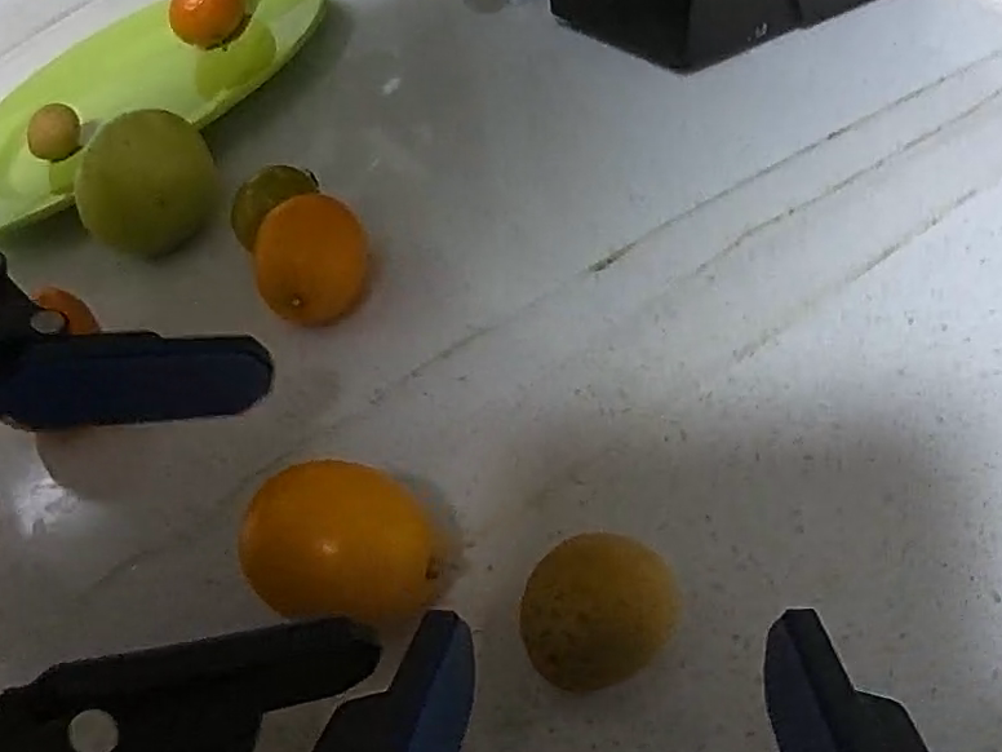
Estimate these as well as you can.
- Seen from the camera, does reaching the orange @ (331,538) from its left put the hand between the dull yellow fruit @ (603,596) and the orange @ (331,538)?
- No
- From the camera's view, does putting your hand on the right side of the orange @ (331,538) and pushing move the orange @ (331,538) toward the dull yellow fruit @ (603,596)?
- No
